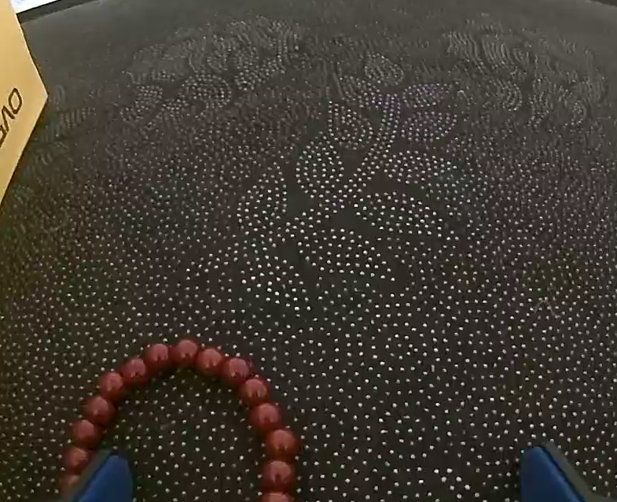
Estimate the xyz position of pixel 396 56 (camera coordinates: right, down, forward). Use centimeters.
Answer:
(4.2, -9.5, 21.8)

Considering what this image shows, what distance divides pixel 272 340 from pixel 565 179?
12.5cm

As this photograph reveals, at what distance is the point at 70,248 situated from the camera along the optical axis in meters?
0.15

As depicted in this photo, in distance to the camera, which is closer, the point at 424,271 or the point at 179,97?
the point at 424,271

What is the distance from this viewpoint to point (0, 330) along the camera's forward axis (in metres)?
0.13

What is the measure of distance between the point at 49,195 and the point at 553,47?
265mm

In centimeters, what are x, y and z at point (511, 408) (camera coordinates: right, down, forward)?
(5.3, 4.0, 11.2)

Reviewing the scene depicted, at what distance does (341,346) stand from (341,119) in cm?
9.8

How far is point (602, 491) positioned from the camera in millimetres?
96

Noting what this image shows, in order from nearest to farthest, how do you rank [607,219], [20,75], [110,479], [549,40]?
[110,479] < [607,219] < [20,75] < [549,40]

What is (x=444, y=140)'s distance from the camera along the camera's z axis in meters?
0.18

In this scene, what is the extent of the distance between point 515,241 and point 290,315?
7.7 centimetres

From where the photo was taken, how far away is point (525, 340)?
0.12 meters

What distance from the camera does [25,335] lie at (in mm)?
132

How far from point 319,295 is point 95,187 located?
3.87 inches

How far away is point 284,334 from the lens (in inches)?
5.07

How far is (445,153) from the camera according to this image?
0.17 m

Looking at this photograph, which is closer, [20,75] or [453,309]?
[453,309]

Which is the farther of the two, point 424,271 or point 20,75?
point 20,75

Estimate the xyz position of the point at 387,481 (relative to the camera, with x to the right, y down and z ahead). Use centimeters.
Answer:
(1.9, 5.4, 10.3)

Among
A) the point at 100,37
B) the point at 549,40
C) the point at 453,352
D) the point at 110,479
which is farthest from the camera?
the point at 100,37

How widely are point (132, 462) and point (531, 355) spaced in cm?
11.1

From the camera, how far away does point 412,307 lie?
133 millimetres
